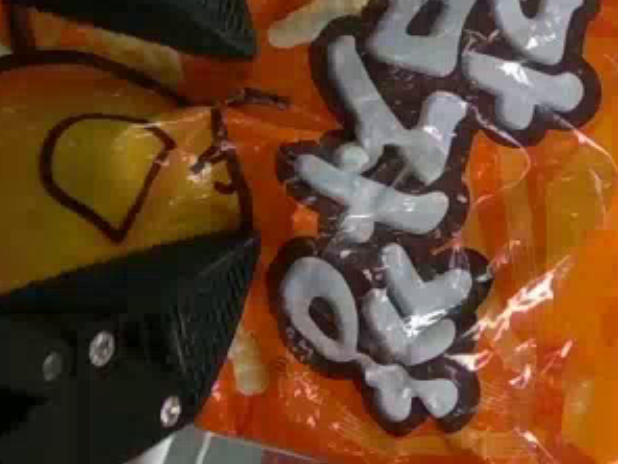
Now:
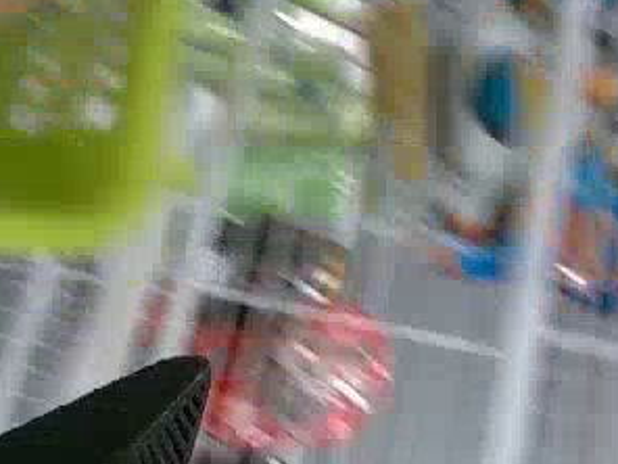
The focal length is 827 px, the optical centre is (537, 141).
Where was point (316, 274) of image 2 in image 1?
out of view
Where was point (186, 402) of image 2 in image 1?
on the gripper
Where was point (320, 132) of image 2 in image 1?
out of view
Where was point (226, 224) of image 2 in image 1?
out of view
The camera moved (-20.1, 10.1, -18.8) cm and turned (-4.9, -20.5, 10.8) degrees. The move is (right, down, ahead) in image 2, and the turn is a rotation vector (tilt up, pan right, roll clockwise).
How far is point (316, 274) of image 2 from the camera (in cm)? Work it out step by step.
Match in image 1: out of view, so can't triangulate
Depth ≈ 76.1 cm
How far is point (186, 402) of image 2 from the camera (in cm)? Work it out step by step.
Match in image 1: it moves with the camera, so can't triangulate
Depth ≈ 14.0 cm
